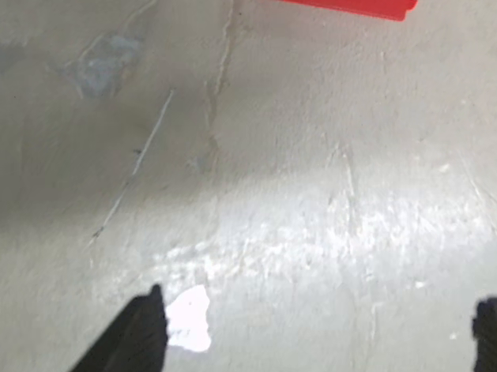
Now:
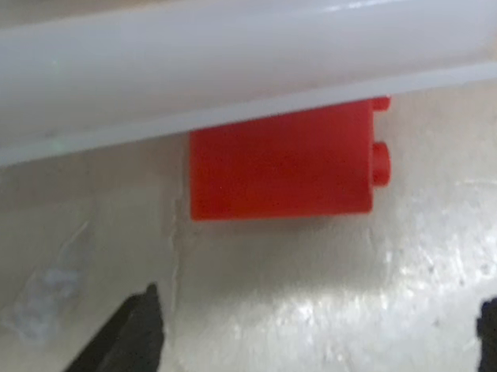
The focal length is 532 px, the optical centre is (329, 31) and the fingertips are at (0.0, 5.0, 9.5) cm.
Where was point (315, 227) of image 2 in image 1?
[343, 43]
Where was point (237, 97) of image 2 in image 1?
out of view
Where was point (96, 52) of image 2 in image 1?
out of view
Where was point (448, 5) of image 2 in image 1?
out of view
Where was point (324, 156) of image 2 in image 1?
out of view
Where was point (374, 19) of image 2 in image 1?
out of view
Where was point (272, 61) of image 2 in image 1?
out of view
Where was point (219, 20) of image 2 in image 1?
out of view
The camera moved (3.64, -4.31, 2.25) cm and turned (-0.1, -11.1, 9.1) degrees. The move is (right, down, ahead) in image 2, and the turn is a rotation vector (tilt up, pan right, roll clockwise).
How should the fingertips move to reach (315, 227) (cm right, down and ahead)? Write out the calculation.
In image 1: (343, 43)
Lens distortion: small
Without the rotation = (343, 43) rotated by (0.1, 11.1, -9.1) degrees = (449, 32)
Parallax in y = 32 - 227 = -195 px
Pixels from centre = 32 - 31 = 1 px
Depth = (focal length * move down - pixels from centre * move ahead) / parallax = (532 * (-4.31) - 1 * 2.25) / (-195) = (-2292.92 - 2.25) / (-195) = -2295.17 / (-195) = 11.8 cm
Right of the camera: about -0.3 cm
Down from the camera: about 4.1 cm
From the fingertips = (right, down, depth) - fingertips = (-0.3, 4.1, 11.8) - (0.0, 5.0, 9.5) = (-0.3, -0.9, 2.3) cm
If I closed now, would that point be between the fingertips? no
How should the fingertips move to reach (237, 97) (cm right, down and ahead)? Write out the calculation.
In image 1: out of view, so can't triangulate
Estimated depth: about 8.6 cm
Right of the camera = (x - centre x) * depth / focal length = (237 - 329) * 8.6 / 532 = -1.5 cm
Down from the camera = (y - centre y) * depth / focal length = (97 - 31) * 8.6 / 532 = 1.1 cm
From the fingertips = (right, down, depth) - fingertips = (-1.5, 1.1, 8.6) - (0.0, 5.0, 9.5) = (-1.5, -3.9, -0.9) cm
If I closed now, would that point be between the fingertips? no
